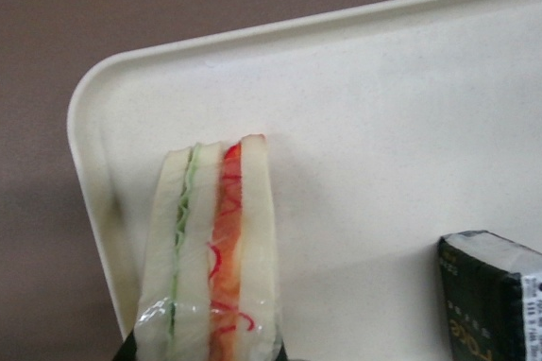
I'm trying to aim at the small dark packet — tell me the sideways and up/down shift. Answer in a sentence. -> Jog 108 millimetres to the right and 12 millimetres up.
How far must the fingertips go to be at the wrapped sandwich? Tell me briefly. -> Something like 50 millimetres.
